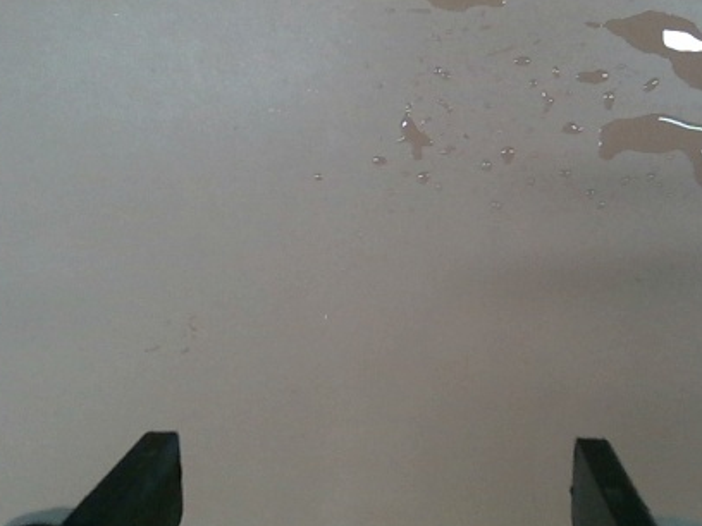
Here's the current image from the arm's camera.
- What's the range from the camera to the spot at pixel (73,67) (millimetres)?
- 609 millimetres
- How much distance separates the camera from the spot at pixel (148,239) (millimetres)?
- 641 millimetres
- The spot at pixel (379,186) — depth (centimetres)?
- 60.7 centimetres
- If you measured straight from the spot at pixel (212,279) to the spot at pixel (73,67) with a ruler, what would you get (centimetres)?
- 22.5 centimetres
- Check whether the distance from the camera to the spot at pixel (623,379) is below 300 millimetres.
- No
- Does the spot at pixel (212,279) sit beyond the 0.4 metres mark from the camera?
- Yes
